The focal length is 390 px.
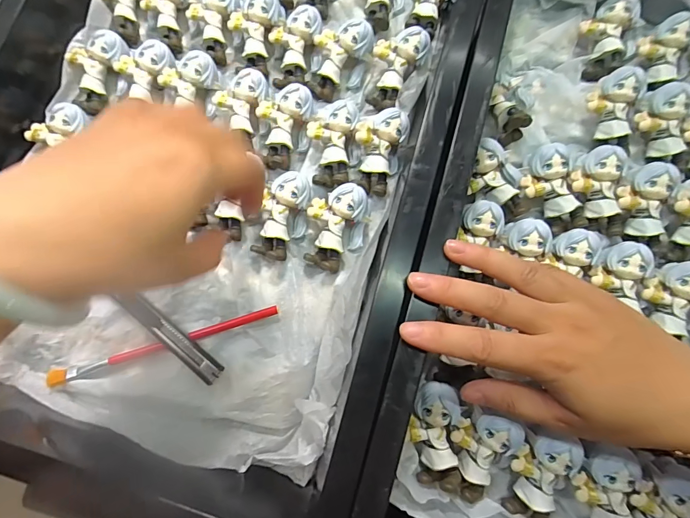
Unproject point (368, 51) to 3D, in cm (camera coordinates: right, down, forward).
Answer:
(1.6, -15.6, 29.5)

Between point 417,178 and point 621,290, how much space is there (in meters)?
0.158

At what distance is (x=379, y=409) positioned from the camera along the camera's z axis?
8.06 inches

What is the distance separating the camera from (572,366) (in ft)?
0.625

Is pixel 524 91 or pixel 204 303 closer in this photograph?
pixel 204 303

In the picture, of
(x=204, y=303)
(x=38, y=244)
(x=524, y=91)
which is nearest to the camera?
(x=38, y=244)

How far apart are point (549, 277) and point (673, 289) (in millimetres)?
124

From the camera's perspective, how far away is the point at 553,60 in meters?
0.320

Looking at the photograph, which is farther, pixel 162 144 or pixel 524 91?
pixel 524 91

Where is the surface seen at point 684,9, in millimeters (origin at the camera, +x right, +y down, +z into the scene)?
(242, -179, 296)

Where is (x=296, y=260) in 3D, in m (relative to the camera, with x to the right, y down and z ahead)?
(-0.038, 0.001, 0.286)

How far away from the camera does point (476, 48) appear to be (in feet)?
0.823

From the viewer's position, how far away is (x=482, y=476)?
24.2 cm

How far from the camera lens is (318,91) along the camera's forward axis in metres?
0.299

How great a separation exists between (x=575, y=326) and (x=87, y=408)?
30.7 cm

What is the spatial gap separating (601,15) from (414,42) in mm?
149

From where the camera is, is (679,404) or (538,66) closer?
(679,404)

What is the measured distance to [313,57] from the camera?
0.311 meters

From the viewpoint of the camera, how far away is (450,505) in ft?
0.810

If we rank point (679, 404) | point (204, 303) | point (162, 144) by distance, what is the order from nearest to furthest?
point (162, 144) < point (679, 404) < point (204, 303)

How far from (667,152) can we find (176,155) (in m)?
0.328

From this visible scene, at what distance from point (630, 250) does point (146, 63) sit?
1.197 feet

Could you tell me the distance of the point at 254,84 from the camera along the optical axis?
280mm
